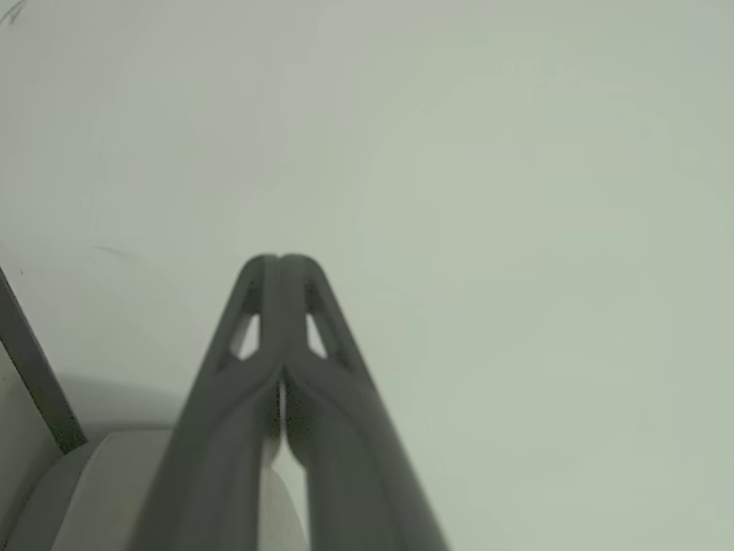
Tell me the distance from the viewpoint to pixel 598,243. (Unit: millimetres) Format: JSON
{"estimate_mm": 664}
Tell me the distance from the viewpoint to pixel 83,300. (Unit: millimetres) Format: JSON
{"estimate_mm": 724}
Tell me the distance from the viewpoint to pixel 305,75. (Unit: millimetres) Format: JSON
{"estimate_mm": 554}
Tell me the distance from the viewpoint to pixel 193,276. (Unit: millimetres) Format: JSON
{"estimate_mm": 697}
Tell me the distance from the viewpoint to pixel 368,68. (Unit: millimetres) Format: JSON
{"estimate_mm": 550}
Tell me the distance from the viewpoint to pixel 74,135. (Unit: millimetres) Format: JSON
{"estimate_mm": 589}
